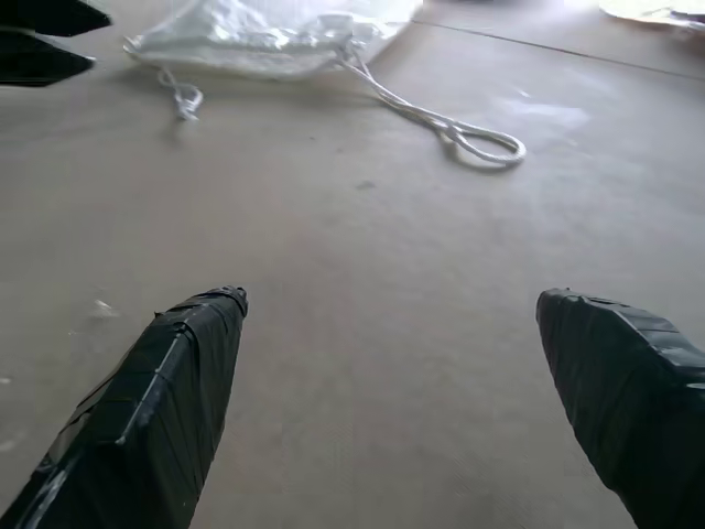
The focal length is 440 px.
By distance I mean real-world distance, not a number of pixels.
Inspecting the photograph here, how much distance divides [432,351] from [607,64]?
0.814 feet

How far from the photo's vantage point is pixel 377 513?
0.319 ft

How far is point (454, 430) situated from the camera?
0.364ft

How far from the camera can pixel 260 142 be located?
0.22 meters

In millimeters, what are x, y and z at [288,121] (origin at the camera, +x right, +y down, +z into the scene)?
(-32, -76, 233)

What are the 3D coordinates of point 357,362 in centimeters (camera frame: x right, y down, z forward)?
(0.3, 2.9, 12.7)

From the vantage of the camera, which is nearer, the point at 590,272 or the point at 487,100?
the point at 590,272

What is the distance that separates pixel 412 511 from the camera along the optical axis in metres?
0.10

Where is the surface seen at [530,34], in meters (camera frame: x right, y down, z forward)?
(0.134, -0.168, 0.314)

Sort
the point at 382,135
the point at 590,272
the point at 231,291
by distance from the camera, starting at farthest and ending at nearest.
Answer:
1. the point at 382,135
2. the point at 590,272
3. the point at 231,291

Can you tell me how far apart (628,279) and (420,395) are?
0.285ft

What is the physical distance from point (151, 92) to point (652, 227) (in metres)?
0.28

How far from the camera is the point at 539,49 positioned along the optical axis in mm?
294

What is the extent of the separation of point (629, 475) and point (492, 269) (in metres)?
0.09

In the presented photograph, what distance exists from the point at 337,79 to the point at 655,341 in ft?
0.81

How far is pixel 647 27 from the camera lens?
1.012ft

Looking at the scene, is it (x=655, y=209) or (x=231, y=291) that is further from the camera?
(x=655, y=209)

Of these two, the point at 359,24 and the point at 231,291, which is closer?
the point at 231,291

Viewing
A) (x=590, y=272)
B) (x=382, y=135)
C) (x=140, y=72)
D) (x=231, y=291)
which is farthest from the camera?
(x=140, y=72)

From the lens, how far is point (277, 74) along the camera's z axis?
27.4cm

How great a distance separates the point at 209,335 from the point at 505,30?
345mm

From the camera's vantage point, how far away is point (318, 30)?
25.8 cm

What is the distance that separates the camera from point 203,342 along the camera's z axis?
0.07 meters
